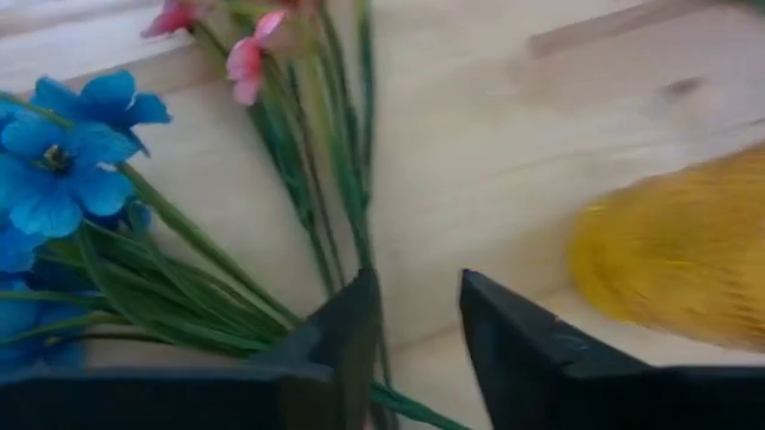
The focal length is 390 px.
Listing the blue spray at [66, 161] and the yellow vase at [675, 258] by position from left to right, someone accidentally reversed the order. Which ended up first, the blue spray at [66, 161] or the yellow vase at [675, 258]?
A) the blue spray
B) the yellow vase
B
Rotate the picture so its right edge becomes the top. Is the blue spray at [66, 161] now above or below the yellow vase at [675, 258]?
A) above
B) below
B
